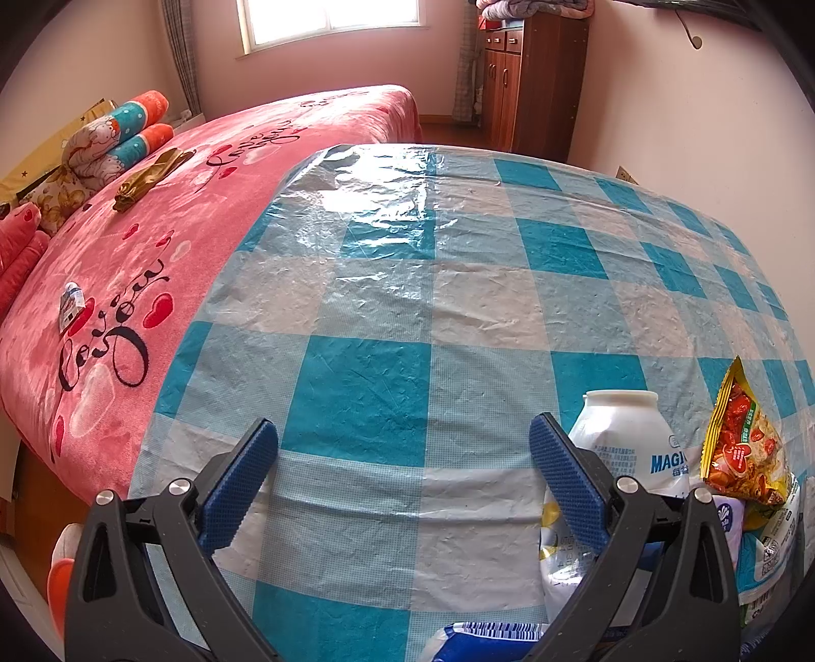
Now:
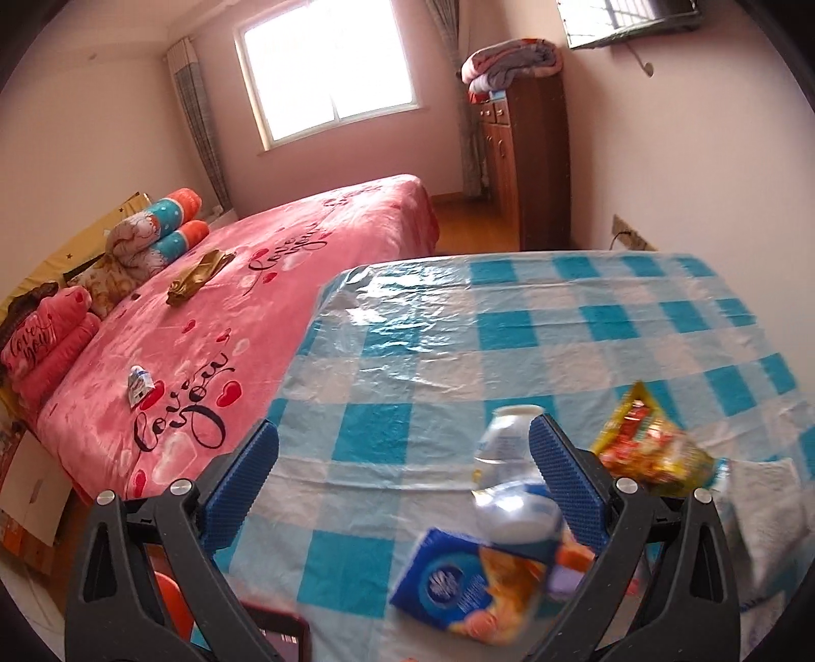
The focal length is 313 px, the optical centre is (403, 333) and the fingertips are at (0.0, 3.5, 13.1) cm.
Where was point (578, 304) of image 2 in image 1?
[638, 238]
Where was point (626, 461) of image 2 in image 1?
[741, 473]
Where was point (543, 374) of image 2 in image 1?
[621, 321]
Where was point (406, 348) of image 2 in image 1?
[414, 249]
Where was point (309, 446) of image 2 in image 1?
[242, 416]
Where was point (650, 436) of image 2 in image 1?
[756, 439]
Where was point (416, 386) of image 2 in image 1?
[435, 313]
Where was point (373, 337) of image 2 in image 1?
[360, 229]
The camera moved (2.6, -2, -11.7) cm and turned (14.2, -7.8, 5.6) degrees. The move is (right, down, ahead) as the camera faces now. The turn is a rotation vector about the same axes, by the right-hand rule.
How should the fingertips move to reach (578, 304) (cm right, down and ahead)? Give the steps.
Same point in image 1: (638, 238)
Lens distortion: too large to triangulate
Estimated depth ≈ 30.4 cm
Right of the camera ≈ 19.2 cm
Down from the camera ≈ -3.2 cm
Offset = (right, down, depth) - fingertips = (19.2, -3.2, 30.4) - (0.0, 3.5, 13.1) = (19.2, -6.7, 17.3) cm
Between the fingers? no
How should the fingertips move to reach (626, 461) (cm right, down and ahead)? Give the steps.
Same point in image 1: (741, 473)
Lens distortion: too large to triangulate
Estimated depth ≈ 14.3 cm
Right of the camera ≈ 13.6 cm
Down from the camera ≈ 7.8 cm
Offset = (right, down, depth) - fingertips = (13.6, 7.8, 14.3) - (0.0, 3.5, 13.1) = (13.6, 4.3, 1.2) cm
Between the fingers? no
